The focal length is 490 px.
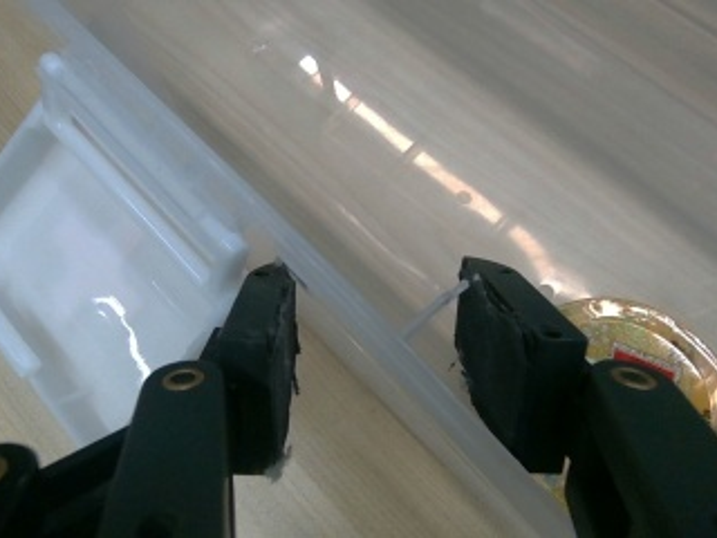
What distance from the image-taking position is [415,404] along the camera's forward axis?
0.172 metres

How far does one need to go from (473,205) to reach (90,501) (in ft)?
0.547

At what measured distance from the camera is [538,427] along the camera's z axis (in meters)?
0.077

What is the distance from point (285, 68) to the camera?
21.5 cm

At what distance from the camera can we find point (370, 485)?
0.535 feet

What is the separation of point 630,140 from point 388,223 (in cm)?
10.7

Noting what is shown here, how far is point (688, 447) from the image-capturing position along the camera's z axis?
58 millimetres

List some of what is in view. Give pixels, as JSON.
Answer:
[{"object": "red label", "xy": [637, 359]}]

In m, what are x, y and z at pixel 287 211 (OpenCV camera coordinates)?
(-0.028, -0.023, 0.194)

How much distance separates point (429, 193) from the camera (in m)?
0.197

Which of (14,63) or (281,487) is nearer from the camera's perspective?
(281,487)

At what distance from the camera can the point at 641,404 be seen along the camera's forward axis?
6.5 cm

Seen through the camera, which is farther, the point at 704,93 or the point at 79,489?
the point at 704,93

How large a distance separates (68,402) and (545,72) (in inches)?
9.18

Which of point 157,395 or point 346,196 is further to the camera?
point 346,196

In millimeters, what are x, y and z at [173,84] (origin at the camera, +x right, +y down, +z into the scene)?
(-82, -82, 211)

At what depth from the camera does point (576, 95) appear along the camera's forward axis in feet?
0.697

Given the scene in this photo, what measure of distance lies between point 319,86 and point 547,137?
0.325 feet
